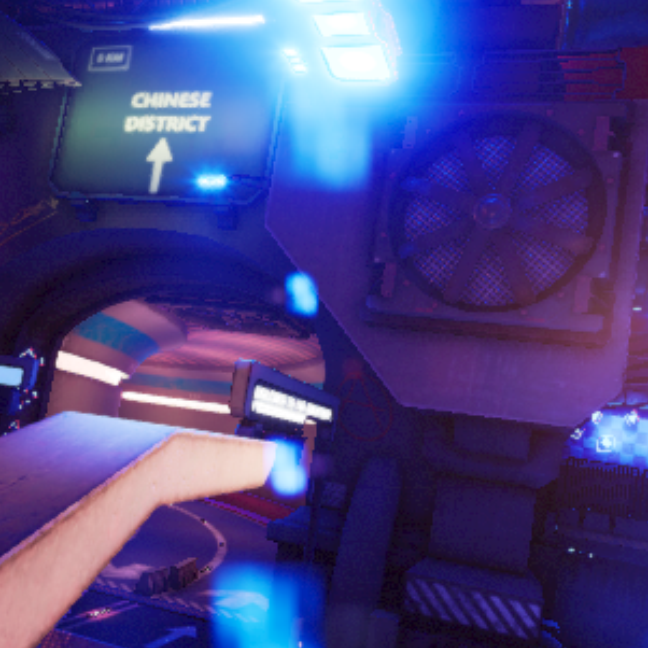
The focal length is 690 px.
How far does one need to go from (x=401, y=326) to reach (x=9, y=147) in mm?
17466

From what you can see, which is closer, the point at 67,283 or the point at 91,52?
the point at 91,52

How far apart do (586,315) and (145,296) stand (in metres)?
19.0

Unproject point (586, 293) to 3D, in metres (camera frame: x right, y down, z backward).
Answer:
(4.41, -0.46, -11.89)

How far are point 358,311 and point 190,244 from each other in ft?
33.7

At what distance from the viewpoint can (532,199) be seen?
505 inches

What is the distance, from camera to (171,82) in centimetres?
2183

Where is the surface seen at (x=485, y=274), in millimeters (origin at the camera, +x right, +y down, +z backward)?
(2948, -865, -12924)

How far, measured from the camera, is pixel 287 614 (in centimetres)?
1758

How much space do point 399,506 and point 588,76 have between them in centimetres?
2663

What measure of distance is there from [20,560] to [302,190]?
1422 cm

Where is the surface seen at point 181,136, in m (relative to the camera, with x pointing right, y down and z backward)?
(-4.39, -5.65, -21.32)

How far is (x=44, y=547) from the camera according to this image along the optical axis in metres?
1.06

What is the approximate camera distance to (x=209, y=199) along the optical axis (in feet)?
67.0

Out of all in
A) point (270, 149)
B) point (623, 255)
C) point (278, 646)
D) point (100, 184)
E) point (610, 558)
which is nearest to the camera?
point (623, 255)

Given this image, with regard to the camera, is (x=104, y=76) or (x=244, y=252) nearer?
(x=244, y=252)

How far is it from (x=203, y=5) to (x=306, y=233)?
418 inches

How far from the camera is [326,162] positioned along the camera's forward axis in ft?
48.8

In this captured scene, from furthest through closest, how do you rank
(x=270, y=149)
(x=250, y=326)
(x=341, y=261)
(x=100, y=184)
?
(x=250, y=326), (x=100, y=184), (x=270, y=149), (x=341, y=261)

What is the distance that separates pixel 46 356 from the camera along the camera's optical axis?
89.8ft

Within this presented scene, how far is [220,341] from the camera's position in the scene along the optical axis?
1793 inches

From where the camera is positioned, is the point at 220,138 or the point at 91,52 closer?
the point at 220,138

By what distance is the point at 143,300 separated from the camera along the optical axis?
96.8 feet
